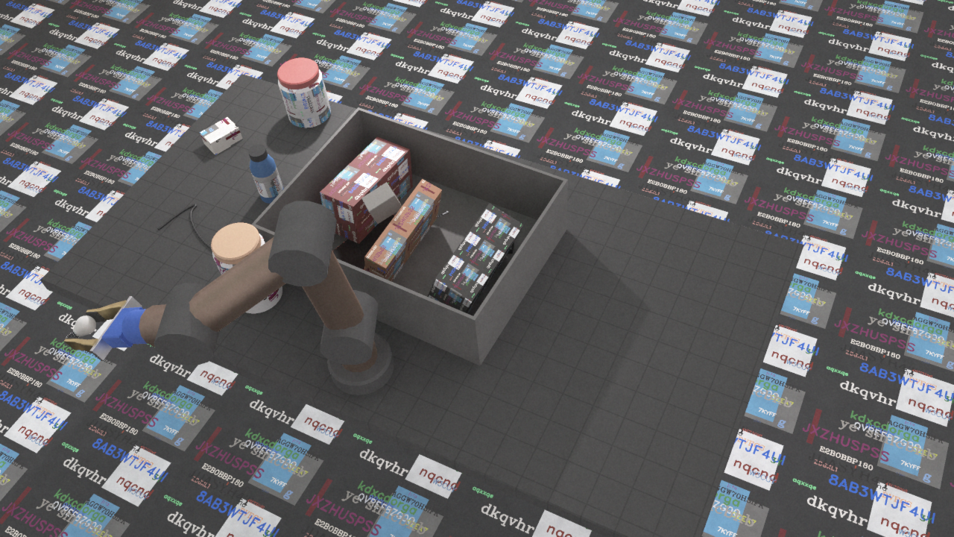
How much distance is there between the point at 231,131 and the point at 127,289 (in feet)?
1.19

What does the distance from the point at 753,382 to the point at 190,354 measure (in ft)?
2.57

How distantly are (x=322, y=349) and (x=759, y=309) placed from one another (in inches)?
26.09

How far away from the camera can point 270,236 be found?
4.427 feet

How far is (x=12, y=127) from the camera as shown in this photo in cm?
280.0

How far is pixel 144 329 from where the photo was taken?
1139 mm

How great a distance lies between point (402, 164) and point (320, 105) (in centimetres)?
26.0

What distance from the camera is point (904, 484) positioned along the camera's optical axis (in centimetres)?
187.8

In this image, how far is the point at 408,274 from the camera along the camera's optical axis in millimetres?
1424

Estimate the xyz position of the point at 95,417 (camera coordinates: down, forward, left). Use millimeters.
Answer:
(360, 2113, 926)

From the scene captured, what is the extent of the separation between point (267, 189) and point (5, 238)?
1393 mm

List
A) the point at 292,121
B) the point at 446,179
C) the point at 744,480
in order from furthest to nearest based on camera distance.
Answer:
the point at 744,480 > the point at 292,121 > the point at 446,179

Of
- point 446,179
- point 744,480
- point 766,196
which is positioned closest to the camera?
point 446,179

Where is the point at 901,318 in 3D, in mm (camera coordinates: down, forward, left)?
(123, 2137, -1040)

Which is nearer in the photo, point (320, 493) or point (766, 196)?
point (320, 493)

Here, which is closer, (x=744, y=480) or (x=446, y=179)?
(x=446, y=179)

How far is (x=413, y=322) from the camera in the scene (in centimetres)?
131.7

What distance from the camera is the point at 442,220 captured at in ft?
4.89

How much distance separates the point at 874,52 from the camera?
9.030ft

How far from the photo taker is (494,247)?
1314 mm

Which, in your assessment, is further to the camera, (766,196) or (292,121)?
(766,196)

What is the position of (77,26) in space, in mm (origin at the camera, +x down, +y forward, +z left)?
(-865, 3119, 1431)

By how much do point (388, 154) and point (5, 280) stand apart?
1.49 metres
